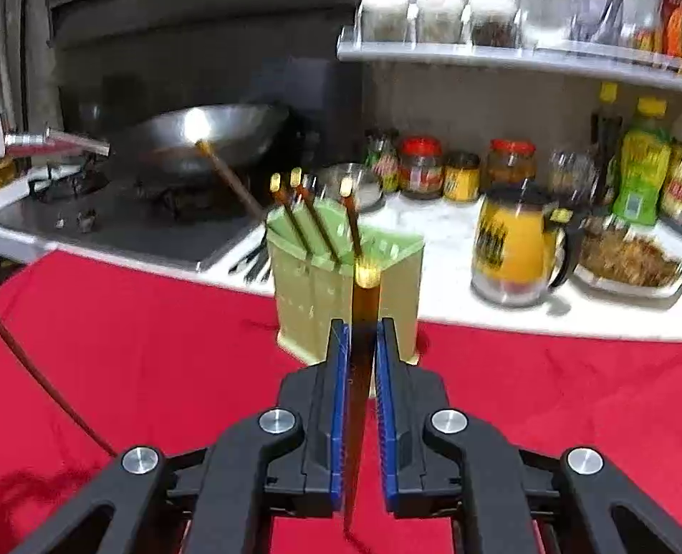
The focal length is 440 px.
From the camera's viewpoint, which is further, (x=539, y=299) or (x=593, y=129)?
(x=593, y=129)

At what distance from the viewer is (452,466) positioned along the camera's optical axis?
0.241ft

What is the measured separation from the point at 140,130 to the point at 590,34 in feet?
2.879

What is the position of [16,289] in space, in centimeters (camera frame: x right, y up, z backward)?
(-50.0, -3.5, -54.6)

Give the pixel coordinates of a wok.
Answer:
(203, 133)

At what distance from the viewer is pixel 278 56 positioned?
81.7cm

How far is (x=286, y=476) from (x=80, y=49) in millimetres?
1308

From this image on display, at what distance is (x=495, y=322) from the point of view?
49.1 cm

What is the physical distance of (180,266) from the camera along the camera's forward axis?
1.996ft

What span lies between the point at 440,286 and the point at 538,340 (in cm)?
15.7

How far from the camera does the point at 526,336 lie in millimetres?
454

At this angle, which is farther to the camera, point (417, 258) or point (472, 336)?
point (472, 336)

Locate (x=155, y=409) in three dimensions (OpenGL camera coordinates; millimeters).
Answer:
(-175, -129, -379)

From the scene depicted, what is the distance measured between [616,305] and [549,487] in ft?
1.745

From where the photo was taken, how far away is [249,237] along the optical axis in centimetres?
70.2

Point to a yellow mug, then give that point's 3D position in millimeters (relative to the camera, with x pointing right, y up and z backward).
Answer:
[512,249], at (190, 28, -464)

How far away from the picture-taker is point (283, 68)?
2.711 feet

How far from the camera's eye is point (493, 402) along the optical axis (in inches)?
14.90

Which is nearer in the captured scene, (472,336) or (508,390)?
(508,390)
